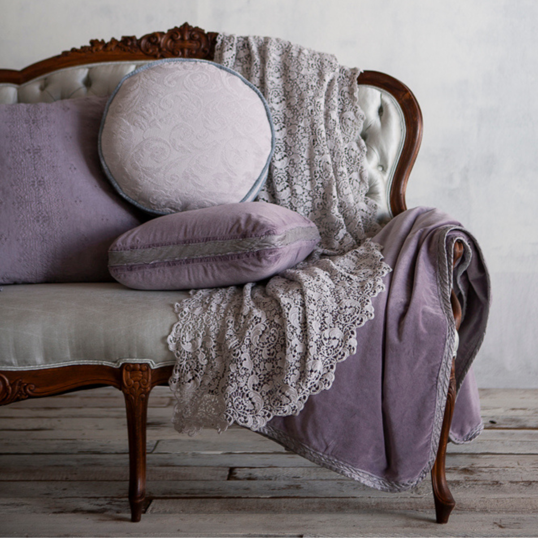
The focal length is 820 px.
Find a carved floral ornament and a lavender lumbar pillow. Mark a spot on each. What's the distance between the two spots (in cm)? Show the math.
Carved floral ornament: at (157, 44), depth: about 224.9 cm
Lavender lumbar pillow: at (212, 247), depth: about 175.4 cm
Difference across the image: about 59.9 cm
Depth difference = 224.9 - 175.4 = 49.5 cm
Distance = sqrt(difference across the image^2 + depth difference^2) = sqrt(59.9^2 + 49.5^2) = 77.7 cm
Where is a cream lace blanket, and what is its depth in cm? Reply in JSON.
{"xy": [307, 298], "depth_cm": 167.6}
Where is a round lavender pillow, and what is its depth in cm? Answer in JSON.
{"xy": [186, 136], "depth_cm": 200.2}
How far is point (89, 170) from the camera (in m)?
2.027
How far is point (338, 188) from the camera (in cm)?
210.6
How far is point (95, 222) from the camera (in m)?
1.978
